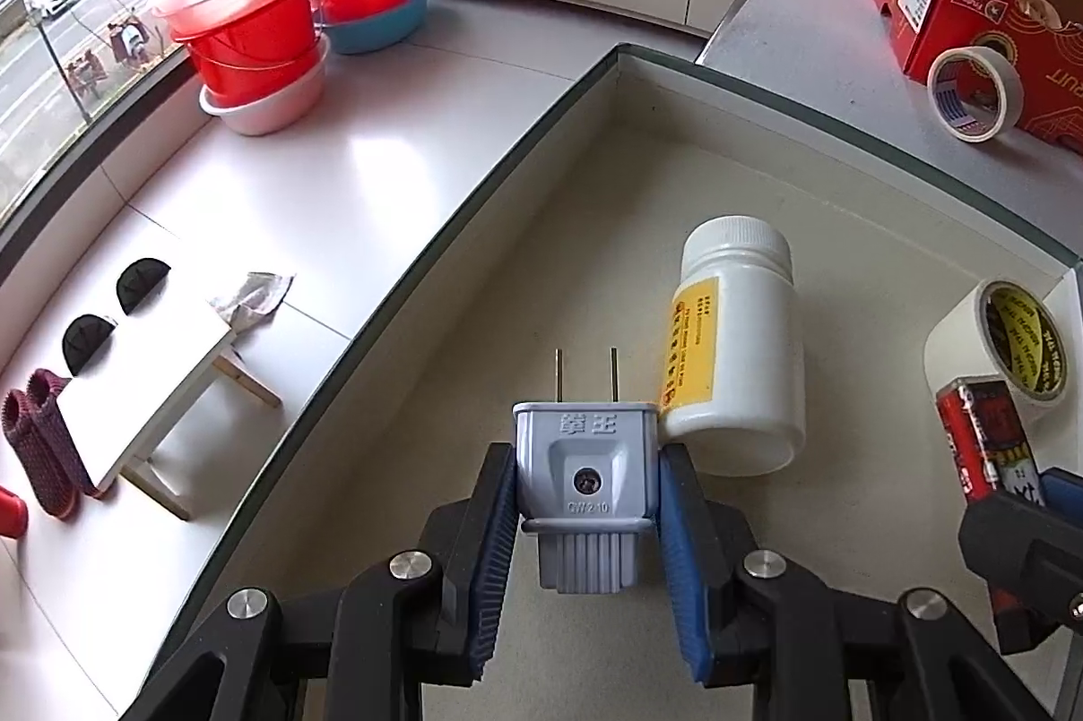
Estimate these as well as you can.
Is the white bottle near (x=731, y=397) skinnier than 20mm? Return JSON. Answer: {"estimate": false}
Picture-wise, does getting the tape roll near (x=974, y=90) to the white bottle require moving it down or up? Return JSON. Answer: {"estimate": "down"}
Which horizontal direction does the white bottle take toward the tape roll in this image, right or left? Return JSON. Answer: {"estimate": "right"}
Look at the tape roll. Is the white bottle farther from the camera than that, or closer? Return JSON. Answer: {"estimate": "closer"}
